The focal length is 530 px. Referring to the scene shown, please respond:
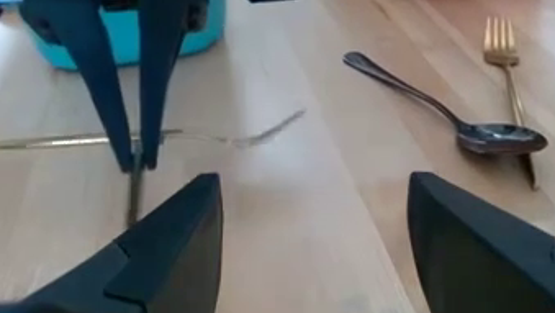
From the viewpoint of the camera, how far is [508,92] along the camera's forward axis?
0.363m

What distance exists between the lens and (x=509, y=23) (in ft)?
1.411

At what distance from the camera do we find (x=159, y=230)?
7.8 centimetres

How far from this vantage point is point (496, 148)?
0.299 m

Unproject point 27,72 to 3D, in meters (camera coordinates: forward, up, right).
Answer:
(0.421, 0.068, -0.204)

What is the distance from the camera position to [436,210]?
0.093 m

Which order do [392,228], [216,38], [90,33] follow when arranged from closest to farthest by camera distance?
1. [90,33]
2. [392,228]
3. [216,38]

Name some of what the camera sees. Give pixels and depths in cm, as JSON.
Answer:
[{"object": "gold fork", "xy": [501, 46], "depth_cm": 40.0}]

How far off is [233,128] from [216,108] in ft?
0.089

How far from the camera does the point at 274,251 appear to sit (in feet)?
0.864

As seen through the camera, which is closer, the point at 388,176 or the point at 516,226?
the point at 516,226

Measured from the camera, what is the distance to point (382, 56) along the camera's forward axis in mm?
412

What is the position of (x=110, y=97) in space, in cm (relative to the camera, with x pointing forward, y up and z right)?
(22.9, 2.6, -7.3)

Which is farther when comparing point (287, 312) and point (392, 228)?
point (392, 228)

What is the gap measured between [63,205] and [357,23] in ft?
0.950

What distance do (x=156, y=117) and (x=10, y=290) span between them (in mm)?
112

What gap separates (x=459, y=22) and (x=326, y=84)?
0.501 ft

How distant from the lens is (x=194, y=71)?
16.12 inches
